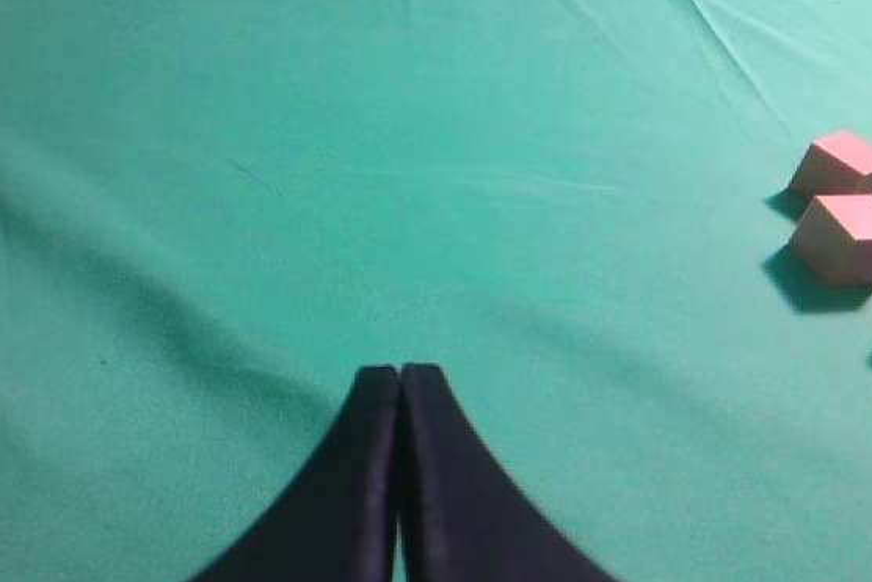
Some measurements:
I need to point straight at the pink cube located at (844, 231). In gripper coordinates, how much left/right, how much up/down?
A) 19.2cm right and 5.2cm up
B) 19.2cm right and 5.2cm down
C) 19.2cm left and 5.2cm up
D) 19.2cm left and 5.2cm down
B
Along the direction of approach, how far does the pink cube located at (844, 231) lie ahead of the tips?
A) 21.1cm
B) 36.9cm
A
